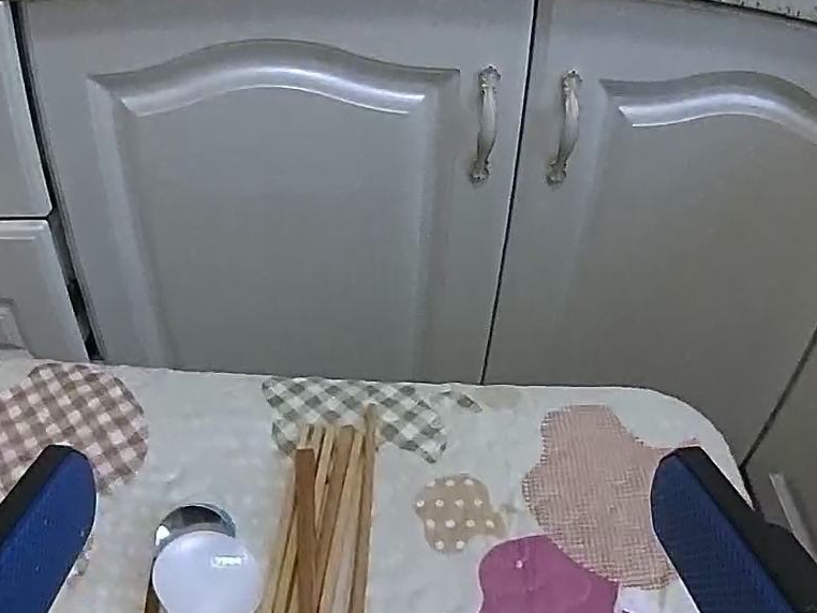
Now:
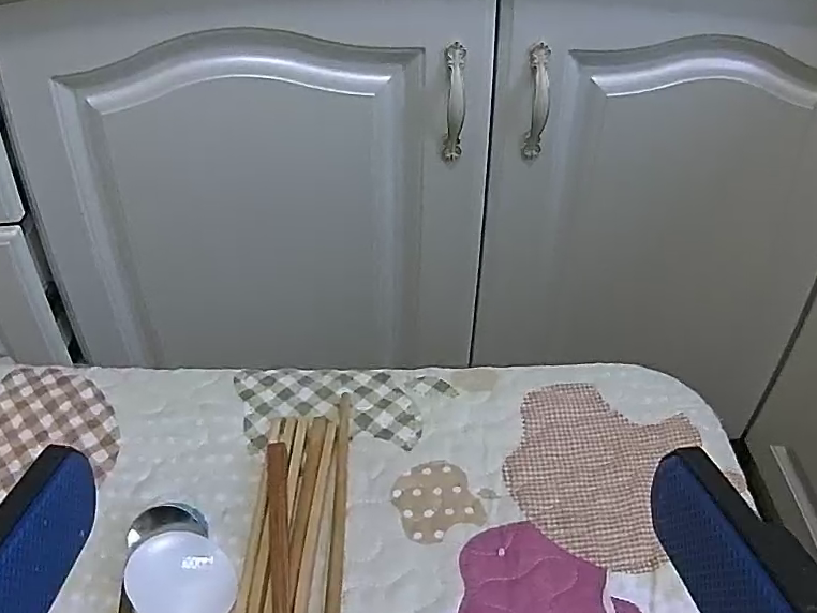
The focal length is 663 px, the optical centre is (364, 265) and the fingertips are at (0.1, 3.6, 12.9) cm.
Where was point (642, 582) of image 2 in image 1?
[652, 598]
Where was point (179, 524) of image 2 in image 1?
[208, 524]
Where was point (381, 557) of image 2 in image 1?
[403, 565]
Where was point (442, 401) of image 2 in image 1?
[465, 416]
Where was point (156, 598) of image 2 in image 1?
[183, 595]
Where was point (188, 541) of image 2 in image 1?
[216, 541]
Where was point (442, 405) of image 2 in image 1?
[466, 420]
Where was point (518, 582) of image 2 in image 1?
[534, 593]
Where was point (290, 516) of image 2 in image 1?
[317, 520]
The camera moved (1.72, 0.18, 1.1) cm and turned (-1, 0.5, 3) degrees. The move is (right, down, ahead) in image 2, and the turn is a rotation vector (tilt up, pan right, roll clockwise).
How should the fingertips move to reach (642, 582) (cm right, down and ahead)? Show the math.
Same point in image 1: (652, 598)
Lens distortion: too large to triangulate
Depth by eye ~ 27.6 cm
Right of the camera ~ 13.6 cm
Down from the camera ~ 15.5 cm
From the fingertips = (right, down, depth) - fingertips = (13.6, 15.5, 27.6) - (0.1, 3.6, 12.9) = (13.5, 11.9, 14.7) cm
Between the fingers? no
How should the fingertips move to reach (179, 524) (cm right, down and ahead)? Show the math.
Same point in image 1: (208, 524)
Lens distortion: too large to triangulate
Depth by eye ~ 30.0 cm
Right of the camera ~ -9.1 cm
Down from the camera ~ 12.8 cm
From the fingertips = (right, down, depth) - fingertips = (-9.1, 12.8, 30.0) - (0.1, 3.6, 12.9) = (-9.2, 9.2, 17.1) cm
Between the fingers? no
